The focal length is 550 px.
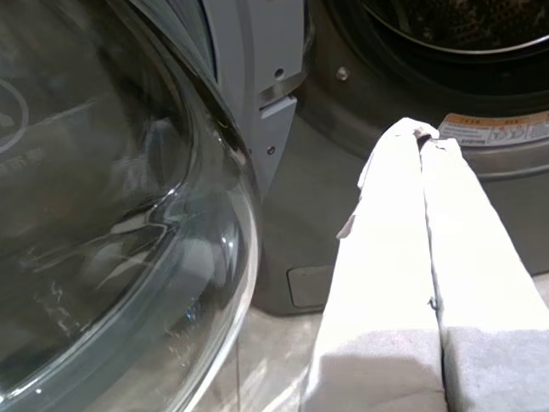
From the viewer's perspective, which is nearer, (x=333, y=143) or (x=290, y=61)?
(x=290, y=61)

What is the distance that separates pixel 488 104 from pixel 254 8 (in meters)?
0.315

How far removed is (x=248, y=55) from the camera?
356 millimetres

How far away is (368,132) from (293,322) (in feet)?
1.233

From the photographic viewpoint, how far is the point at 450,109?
1.781 feet

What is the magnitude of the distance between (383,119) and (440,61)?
0.335 feet

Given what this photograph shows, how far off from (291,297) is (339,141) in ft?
1.002

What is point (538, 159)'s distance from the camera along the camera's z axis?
585 millimetres

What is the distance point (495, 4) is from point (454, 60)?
0.567ft

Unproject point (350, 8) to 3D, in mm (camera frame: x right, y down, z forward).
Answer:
(61, -161, 442)

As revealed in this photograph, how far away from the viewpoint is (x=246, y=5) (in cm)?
33.3

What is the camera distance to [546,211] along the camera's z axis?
0.673 m

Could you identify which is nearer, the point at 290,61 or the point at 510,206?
the point at 290,61

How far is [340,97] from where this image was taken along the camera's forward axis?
52.0cm

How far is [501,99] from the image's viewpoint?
21.60 inches

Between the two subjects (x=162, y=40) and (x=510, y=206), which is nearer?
(x=162, y=40)

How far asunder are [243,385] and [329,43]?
0.497m

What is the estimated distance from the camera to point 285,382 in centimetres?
77.4

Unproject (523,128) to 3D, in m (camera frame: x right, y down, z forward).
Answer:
(0.273, -0.085, 0.573)

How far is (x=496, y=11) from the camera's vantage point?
675mm

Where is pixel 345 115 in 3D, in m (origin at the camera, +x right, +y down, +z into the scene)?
(0.069, -0.087, 0.531)
